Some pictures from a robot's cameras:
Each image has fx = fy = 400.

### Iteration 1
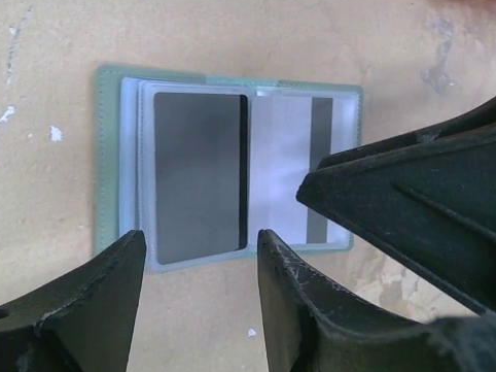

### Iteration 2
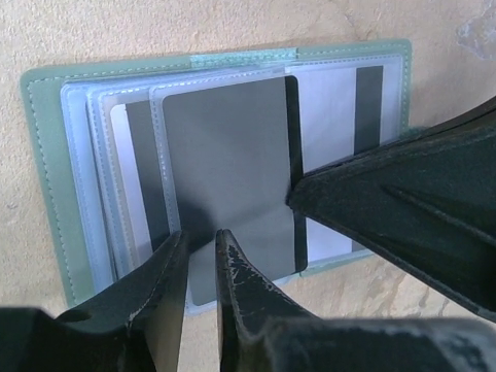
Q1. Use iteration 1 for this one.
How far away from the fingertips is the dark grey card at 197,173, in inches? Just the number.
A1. 3

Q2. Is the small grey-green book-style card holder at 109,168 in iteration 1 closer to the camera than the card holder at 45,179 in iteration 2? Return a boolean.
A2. False

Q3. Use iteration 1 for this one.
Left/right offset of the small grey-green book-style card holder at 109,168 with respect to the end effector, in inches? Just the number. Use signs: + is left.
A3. 2

